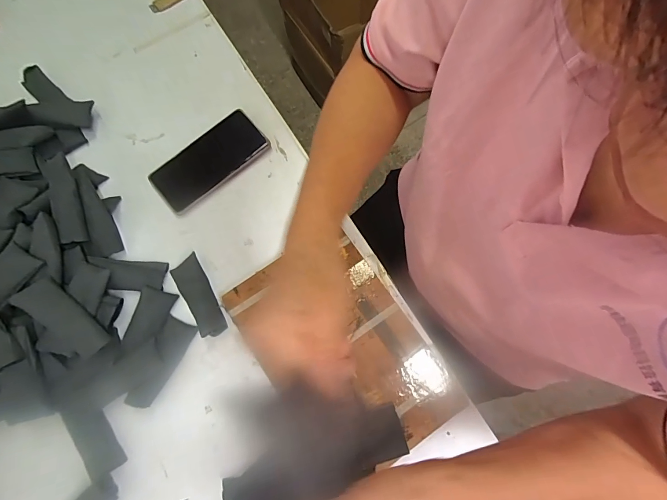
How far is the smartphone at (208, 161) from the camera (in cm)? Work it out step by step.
Opposite edges: (162, 197), (256, 126)
Real span across the line of sight ≈ 16.3 cm
Span in pixels = √((256 - 162)² + (197 - 126)²) = 118 px
Focal length ≈ 350 px
Distance from the camera = focal length · real span / span in pixels = 350 · 16.3 / 118 = 48.3 cm
